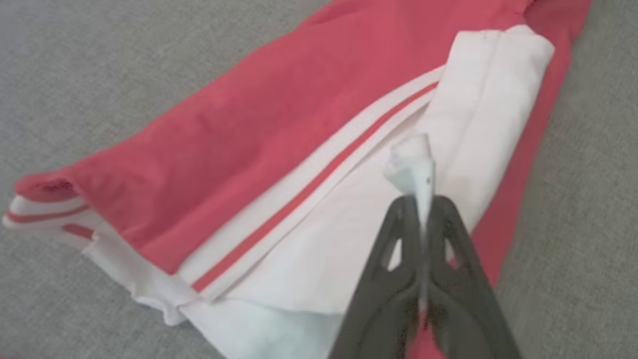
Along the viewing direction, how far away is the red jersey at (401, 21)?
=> The distance between the lens and the red jersey at (401, 21) is 21.8 cm.
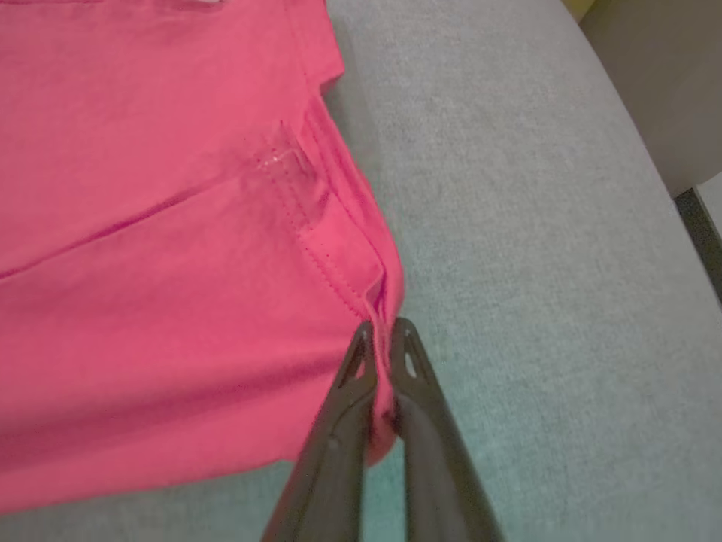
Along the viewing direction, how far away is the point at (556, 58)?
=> The distance between the lens and the point at (556, 58) is 23.3 cm.
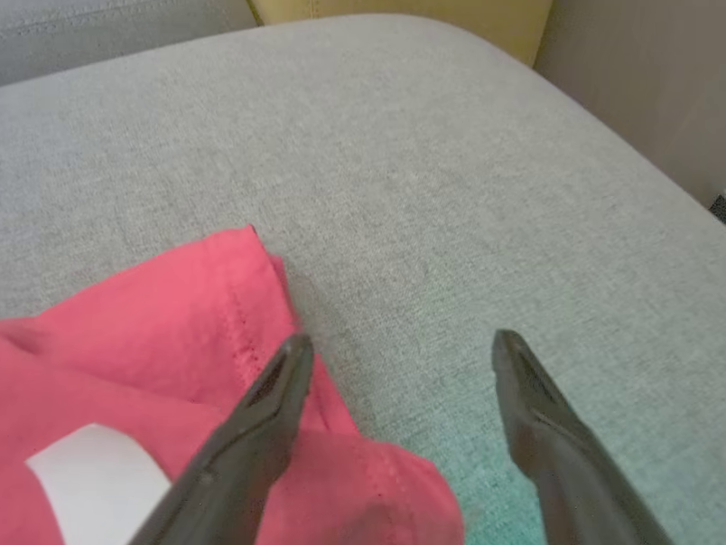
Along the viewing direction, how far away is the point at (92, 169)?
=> The distance between the lens and the point at (92, 169) is 19.9 cm.
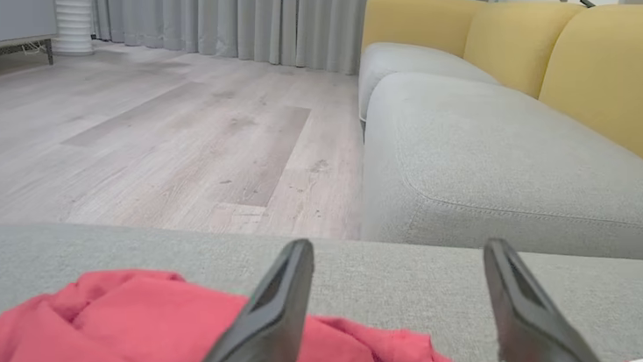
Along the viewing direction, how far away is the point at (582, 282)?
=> The distance between the lens and the point at (582, 282) is 30.6 cm.
